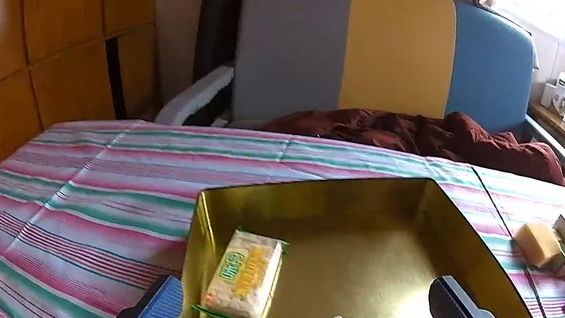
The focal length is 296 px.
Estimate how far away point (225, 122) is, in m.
1.029
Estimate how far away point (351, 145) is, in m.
0.509
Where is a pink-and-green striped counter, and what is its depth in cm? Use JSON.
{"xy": [65, 200], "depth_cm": 33.4}
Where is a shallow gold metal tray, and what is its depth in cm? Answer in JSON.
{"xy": [460, 218], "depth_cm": 28.7}
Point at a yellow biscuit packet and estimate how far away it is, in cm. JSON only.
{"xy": [242, 281], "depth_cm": 24.4}
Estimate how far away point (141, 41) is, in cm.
102.1
